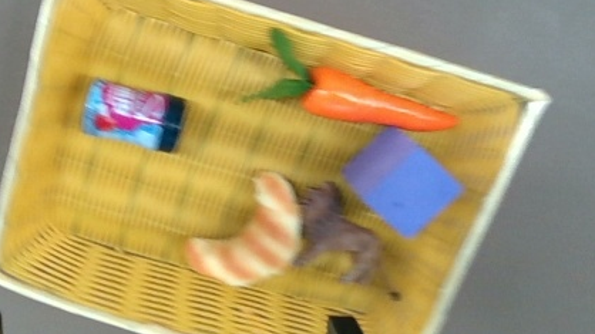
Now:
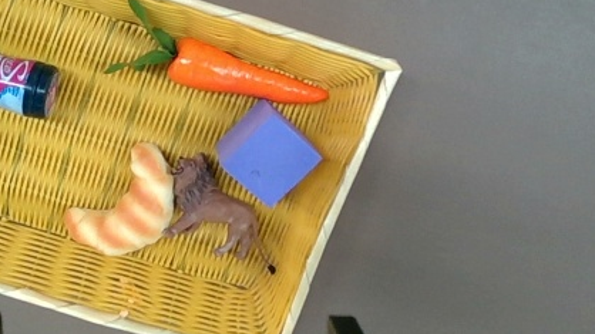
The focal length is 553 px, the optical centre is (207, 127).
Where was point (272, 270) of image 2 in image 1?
[395, 296]
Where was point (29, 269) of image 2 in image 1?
[153, 303]
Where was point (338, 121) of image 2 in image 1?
[472, 149]
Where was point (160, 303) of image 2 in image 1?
[285, 333]
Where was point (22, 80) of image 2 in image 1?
[157, 117]
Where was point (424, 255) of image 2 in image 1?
[541, 277]
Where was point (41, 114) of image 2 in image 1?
[173, 147]
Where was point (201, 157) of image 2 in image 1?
[327, 185]
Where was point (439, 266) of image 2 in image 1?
[555, 287]
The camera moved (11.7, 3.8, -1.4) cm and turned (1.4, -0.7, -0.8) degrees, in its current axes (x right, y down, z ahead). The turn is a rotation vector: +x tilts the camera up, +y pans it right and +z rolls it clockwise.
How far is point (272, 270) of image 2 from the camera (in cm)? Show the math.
Same point in image 1: (395, 296)
Lens distortion: small
With the camera's turn undone = (395, 296) rotated by (-1.4, 0.7, 0.8) degrees = (402, 314)
Disparity in x = 402 - 272 = 130 px
Pixels from centre = 402 - 207 = 195 px
Depth = (focal length * move right - pixels from centre * move ahead) / disparity = (553 * 11.7 - 195 * (-1.4)) / 130 = (6470.1 - (-273)) / 130 = 6743.1 / 130 = 51.9 cm
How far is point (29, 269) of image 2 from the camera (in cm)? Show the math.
Same point in image 1: (153, 303)
Lens distortion: small
With the camera's turn undone = (153, 303) rotated by (-1.4, 0.7, 0.8) degrees = (157, 317)
Disparity in x = 157 - 29 = 128 px
Pixels from centre = 157 - 207 = -50 px
Depth = (focal length * move right - pixels from centre * move ahead) / disparity = (553 * 11.7 - (-50) * (-1.4)) / 128 = (6470.1 - 70) / 128 = 6400.1 / 128 = 50.0 cm
